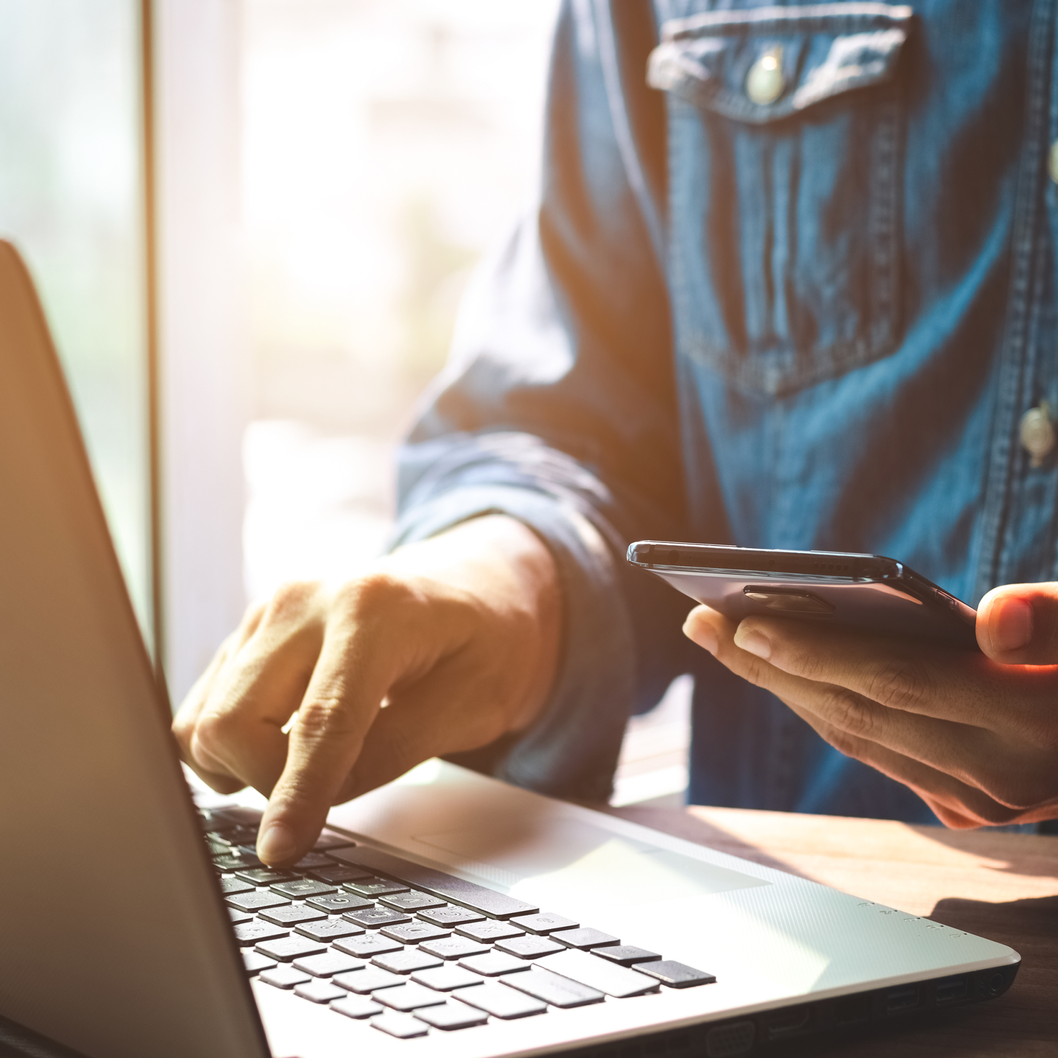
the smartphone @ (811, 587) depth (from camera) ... 68 centimeters
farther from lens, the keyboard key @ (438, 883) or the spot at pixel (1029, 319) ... the spot at pixel (1029, 319)
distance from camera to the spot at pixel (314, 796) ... 76 centimeters
